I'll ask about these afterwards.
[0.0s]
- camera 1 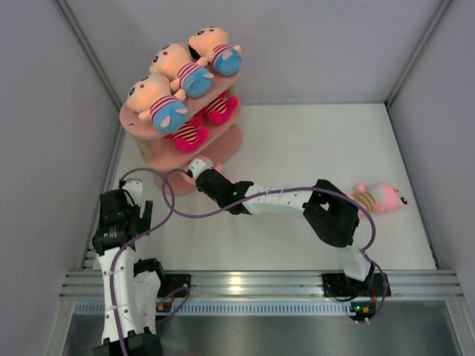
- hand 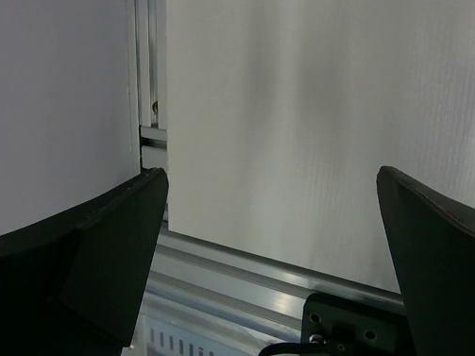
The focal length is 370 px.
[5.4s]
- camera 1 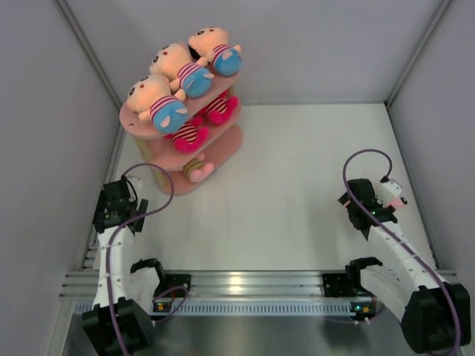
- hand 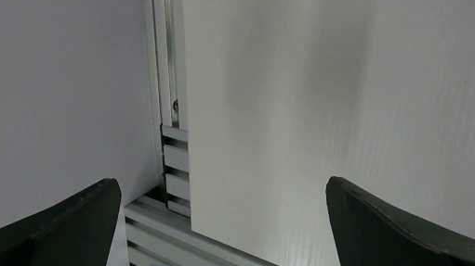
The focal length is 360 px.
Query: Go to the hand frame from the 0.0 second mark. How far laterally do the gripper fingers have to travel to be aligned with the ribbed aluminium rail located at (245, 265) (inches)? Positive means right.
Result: -0.8
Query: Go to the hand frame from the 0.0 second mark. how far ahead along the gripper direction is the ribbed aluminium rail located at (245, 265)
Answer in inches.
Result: 1.0
